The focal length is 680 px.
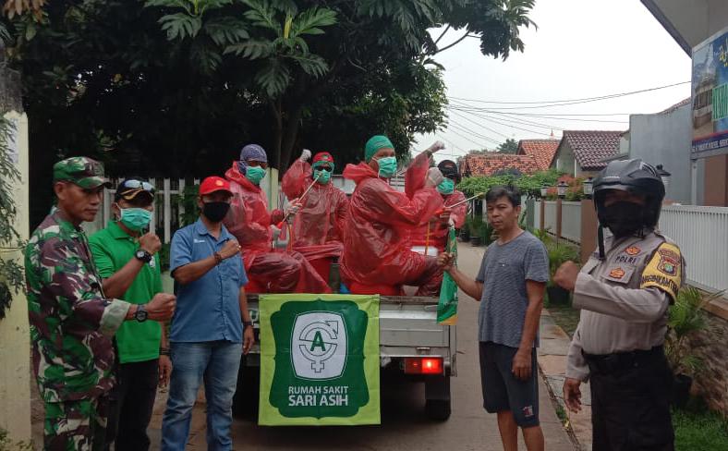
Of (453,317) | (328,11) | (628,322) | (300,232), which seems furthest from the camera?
(328,11)

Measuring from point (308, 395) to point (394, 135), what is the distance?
34.0ft

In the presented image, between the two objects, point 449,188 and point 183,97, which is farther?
point 183,97

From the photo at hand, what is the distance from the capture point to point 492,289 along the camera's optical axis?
3836mm

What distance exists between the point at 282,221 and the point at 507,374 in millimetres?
2939

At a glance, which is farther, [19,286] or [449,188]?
[449,188]

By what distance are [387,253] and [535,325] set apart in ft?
5.35

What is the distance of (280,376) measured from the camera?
468cm

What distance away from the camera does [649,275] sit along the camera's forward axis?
2.72m

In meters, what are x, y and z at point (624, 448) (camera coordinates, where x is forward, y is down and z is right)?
(2.85, 0.93, 1.09)

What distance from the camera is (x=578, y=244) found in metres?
13.5

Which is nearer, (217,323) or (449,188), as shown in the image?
(217,323)

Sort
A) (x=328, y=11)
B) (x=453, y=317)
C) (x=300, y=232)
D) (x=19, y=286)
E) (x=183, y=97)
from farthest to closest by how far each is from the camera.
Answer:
(x=183, y=97), (x=328, y=11), (x=300, y=232), (x=453, y=317), (x=19, y=286)

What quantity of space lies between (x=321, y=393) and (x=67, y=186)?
7.76ft

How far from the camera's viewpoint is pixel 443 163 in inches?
316

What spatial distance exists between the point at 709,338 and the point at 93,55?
773 centimetres

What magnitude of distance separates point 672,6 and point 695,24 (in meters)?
0.52

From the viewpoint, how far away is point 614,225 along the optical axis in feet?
9.60

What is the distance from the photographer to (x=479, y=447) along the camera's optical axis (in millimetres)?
5012

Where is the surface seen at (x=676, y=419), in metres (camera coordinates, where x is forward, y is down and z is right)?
(5.40, 1.54, 2.49)

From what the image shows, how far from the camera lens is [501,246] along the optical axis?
12.8 ft

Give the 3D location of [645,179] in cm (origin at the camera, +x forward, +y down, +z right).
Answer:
(280, -19, 116)

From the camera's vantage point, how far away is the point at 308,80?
10.5 metres
